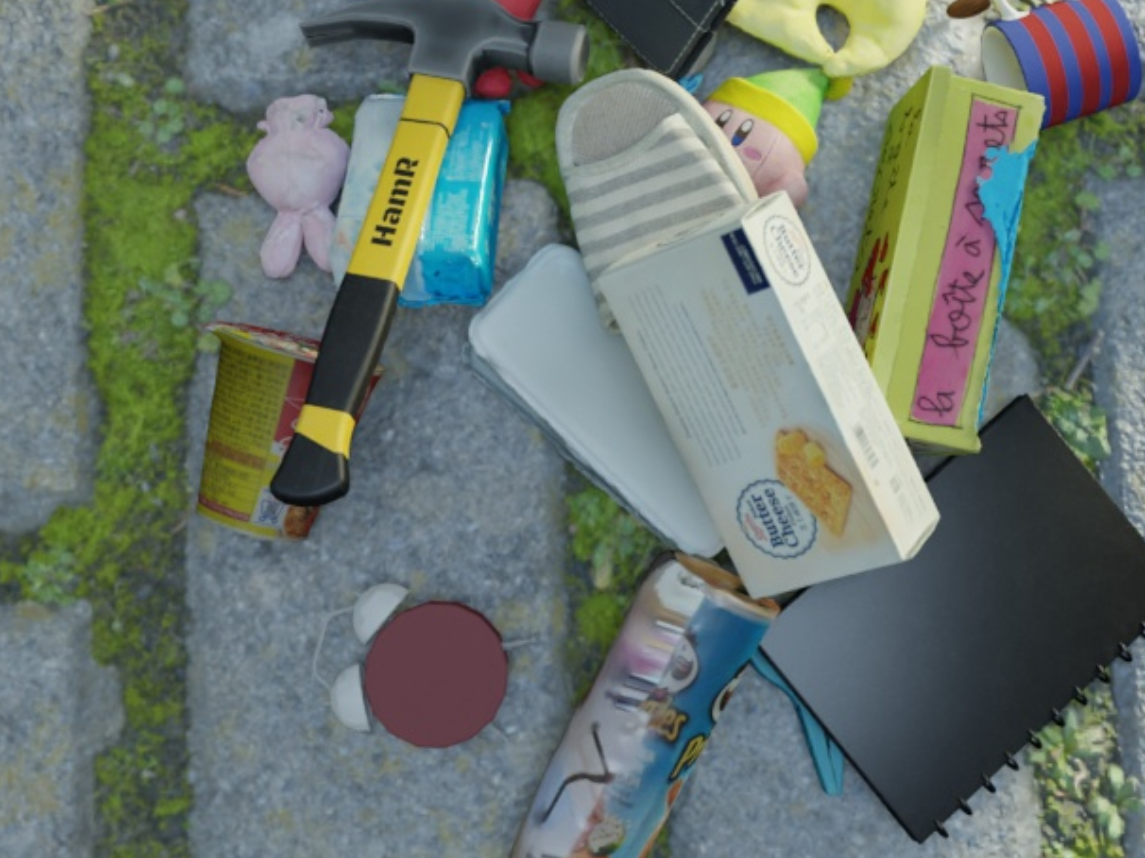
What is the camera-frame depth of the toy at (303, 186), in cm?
105.8
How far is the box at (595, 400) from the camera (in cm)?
105.9
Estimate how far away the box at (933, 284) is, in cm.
104.9
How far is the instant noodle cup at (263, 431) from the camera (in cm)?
102.1
